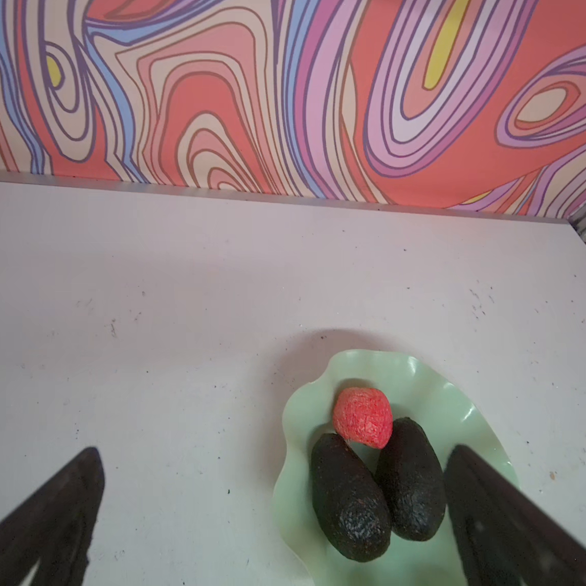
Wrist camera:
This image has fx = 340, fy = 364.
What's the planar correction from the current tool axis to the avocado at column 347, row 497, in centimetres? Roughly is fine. right by 7 centimetres / down by 19 centimetres
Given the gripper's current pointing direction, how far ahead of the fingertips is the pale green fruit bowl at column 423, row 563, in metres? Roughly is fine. ~0.10 metres
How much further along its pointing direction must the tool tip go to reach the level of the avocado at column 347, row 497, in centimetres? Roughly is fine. ~11 centimetres
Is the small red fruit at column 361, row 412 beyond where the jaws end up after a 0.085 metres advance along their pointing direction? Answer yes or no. yes
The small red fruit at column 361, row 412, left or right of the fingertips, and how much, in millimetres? right by 85 millimetres
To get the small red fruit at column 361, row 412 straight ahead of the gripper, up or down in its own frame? down
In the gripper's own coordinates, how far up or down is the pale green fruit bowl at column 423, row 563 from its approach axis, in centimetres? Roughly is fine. down by 27 centimetres
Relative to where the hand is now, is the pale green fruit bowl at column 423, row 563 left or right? right
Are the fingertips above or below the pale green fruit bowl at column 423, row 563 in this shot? above
